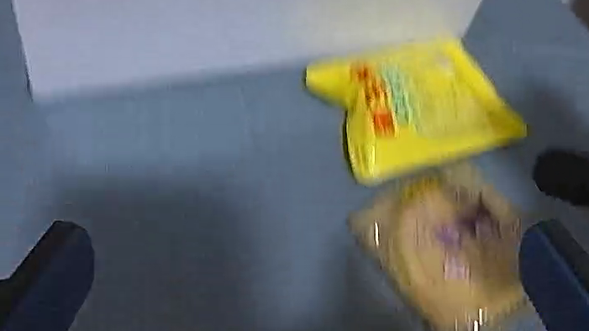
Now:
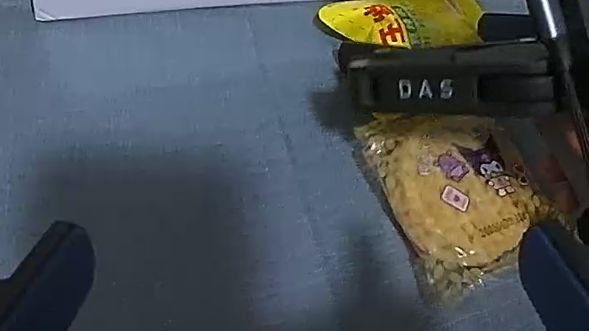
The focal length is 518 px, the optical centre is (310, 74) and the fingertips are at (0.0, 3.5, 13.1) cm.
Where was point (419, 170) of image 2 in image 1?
[419, 246]
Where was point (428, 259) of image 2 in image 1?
out of view
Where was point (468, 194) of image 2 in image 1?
[468, 266]
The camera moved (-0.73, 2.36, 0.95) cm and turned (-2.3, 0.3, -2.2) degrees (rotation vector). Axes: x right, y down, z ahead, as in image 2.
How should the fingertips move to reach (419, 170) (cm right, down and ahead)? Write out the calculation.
Same point in image 1: (419, 246)
Lens distortion: too large to triangulate
Depth ~ 22.1 cm
Right of the camera ~ 4.8 cm
Down from the camera ~ 4.2 cm
Offset = (right, down, depth) - fingertips = (4.8, 4.2, 22.1) - (0.0, 3.5, 13.1) = (4.8, 0.7, 9.0) cm
If I closed now, would that point be between the fingertips? no
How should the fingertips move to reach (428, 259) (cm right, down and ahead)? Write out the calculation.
Same point in image 1: out of view, so can't triangulate
Depth ~ 19.9 cm
Right of the camera ~ 4.8 cm
Down from the camera ~ 7.5 cm
Offset = (right, down, depth) - fingertips = (4.8, 7.5, 19.9) - (0.0, 3.5, 13.1) = (4.8, 4.0, 6.8) cm
If I closed now, would that point be between the fingertips? no
